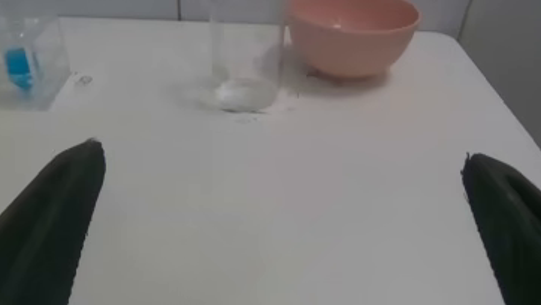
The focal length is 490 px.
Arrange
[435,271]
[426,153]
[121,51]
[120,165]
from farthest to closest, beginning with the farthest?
[121,51]
[426,153]
[120,165]
[435,271]

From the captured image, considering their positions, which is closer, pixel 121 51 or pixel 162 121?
pixel 162 121

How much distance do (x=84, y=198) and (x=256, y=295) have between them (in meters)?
0.225

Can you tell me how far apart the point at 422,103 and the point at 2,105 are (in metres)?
0.441

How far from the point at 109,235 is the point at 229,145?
147 millimetres

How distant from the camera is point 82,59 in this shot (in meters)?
0.584

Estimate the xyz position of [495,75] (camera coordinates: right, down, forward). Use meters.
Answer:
(0.335, -0.114, 0.752)

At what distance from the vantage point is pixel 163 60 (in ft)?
1.940

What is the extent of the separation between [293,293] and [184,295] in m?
0.072

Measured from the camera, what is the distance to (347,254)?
348 mm

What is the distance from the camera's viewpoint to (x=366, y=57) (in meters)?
0.519

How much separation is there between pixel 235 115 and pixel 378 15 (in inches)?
9.54

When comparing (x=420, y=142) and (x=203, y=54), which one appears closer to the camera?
(x=420, y=142)

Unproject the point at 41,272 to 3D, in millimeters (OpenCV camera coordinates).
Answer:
(-41, 22, 83)

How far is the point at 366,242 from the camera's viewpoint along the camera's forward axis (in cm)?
35.9

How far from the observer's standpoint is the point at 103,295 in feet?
0.997

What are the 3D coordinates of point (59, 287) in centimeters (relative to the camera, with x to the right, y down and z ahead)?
(-4.1, 2.6, 9.0)

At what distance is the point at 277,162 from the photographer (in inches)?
17.06

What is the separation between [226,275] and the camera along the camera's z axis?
32.4 cm

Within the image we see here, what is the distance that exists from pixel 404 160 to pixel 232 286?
212mm

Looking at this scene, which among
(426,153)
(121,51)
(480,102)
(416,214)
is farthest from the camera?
(121,51)

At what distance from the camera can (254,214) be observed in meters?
0.376

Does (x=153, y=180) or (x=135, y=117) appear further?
(x=135, y=117)
